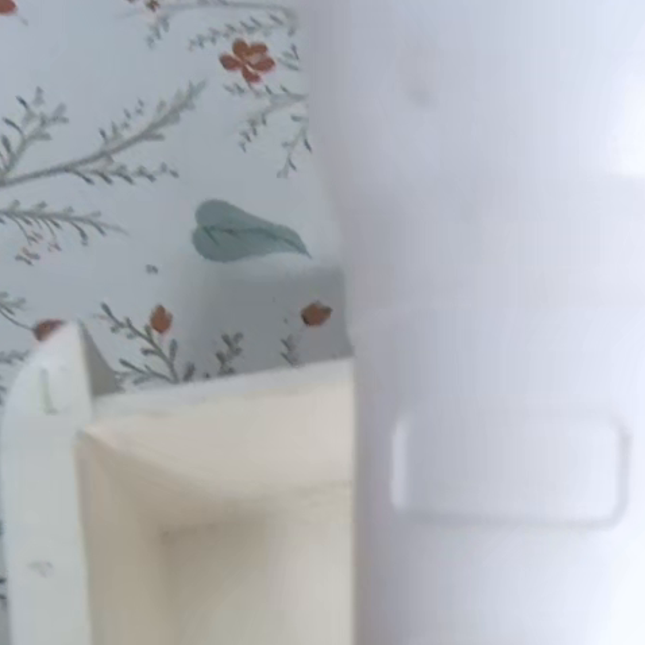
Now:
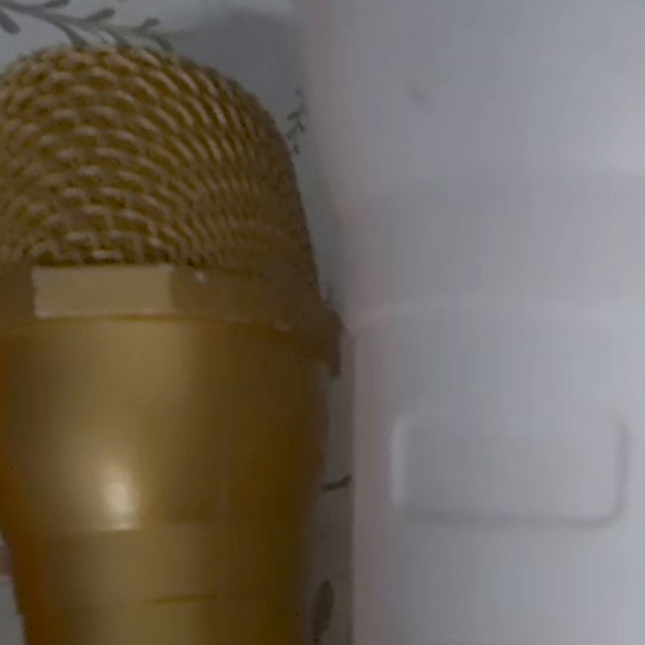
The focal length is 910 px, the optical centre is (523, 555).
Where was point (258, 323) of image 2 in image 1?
out of view
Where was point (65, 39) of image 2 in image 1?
out of view
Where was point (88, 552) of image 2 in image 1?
out of view
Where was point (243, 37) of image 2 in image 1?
out of view
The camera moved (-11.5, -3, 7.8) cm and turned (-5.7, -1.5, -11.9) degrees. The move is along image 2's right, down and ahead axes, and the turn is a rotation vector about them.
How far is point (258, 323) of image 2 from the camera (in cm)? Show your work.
Match in image 1: out of view, so can't triangulate
Estimated depth: about 10.9 cm
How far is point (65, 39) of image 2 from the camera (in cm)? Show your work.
Match in image 1: out of view, so can't triangulate
Estimated depth: about 14.7 cm
